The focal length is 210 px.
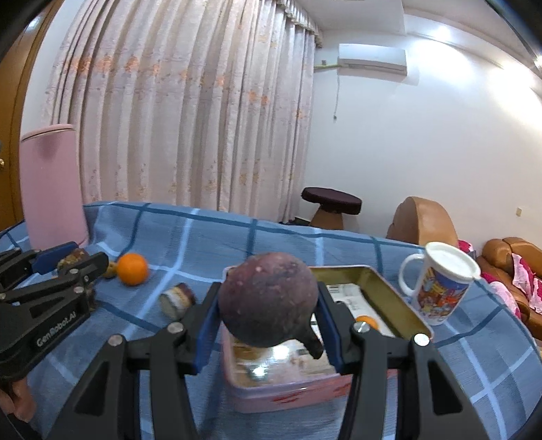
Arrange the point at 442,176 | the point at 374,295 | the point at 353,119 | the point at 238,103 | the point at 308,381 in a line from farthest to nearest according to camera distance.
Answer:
the point at 353,119, the point at 442,176, the point at 238,103, the point at 374,295, the point at 308,381

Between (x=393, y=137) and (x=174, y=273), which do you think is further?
(x=393, y=137)

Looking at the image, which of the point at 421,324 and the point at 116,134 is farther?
the point at 116,134

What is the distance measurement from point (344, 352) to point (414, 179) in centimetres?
247.1

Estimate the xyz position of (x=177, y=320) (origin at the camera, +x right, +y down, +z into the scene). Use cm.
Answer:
(-9.9, 10.5, 19.0)

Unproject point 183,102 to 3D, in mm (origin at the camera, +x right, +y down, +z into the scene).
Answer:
(-524, -730, 1074)

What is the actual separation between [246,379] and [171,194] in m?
1.24

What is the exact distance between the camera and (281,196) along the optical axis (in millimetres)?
2331

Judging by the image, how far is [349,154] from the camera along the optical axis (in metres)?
2.29

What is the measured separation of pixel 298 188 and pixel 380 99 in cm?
151.1

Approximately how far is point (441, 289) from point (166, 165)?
1305mm

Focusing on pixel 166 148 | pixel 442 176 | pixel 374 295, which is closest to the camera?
pixel 374 295

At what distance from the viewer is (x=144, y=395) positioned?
10.1 cm

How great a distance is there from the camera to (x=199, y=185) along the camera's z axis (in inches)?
54.01

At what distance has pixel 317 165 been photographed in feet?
8.29

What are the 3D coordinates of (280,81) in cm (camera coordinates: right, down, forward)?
(9.7, -134.2, 174.3)

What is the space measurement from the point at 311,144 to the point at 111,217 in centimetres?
249.7

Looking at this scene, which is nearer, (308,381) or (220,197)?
(308,381)

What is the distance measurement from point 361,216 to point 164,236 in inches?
94.49

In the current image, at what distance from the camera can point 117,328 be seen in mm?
156

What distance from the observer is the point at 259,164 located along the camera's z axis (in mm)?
1888

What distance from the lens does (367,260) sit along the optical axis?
0.31 meters

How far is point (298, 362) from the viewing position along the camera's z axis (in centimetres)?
16.7
